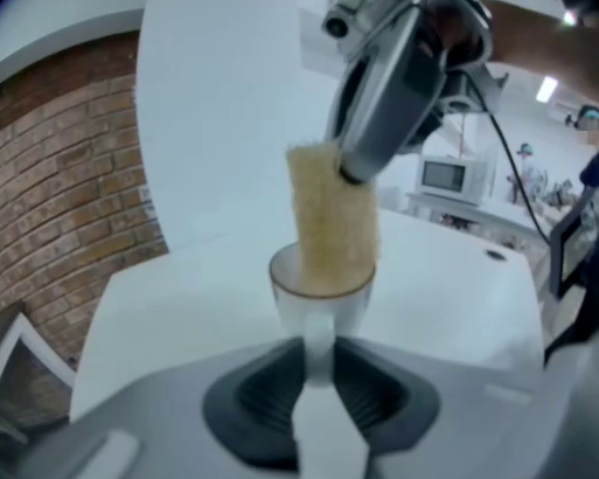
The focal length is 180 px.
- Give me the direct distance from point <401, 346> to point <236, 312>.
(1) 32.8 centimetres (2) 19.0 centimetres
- (2)
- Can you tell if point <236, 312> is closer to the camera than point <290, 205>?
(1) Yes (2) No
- (1)
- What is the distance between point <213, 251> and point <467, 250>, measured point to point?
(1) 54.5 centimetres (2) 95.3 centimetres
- (1)
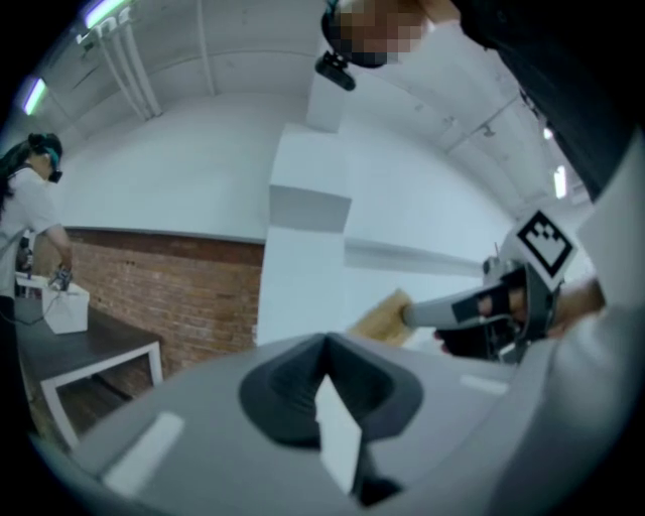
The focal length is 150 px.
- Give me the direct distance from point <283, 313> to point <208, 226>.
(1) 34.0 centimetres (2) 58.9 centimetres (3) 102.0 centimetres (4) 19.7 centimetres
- (2)
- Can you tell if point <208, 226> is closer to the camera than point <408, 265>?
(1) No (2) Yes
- (2)
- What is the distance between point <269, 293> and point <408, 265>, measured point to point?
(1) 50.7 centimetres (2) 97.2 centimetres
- (2)
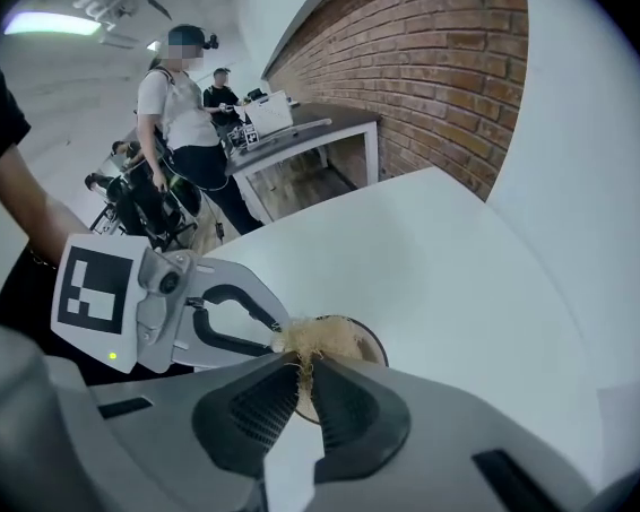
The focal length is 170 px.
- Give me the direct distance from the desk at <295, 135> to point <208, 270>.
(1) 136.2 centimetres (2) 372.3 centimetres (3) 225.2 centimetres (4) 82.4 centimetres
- (4)
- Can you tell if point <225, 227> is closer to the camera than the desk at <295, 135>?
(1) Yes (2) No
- (2)
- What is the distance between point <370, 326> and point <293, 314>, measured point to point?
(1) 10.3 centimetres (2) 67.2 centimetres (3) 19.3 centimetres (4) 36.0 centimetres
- (1)
